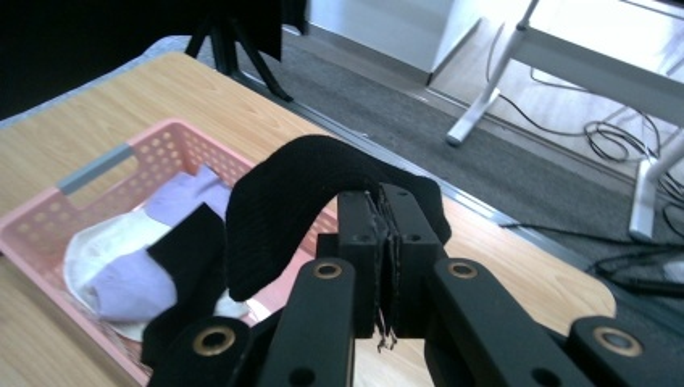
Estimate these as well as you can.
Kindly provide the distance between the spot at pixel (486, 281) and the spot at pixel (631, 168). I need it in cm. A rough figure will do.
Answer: 191 cm
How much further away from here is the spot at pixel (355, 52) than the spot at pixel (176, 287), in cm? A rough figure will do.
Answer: 145 cm
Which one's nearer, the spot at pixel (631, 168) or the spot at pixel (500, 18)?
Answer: the spot at pixel (631, 168)
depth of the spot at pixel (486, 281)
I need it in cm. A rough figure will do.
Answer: 7 cm
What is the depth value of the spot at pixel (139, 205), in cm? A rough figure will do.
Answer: 44 cm
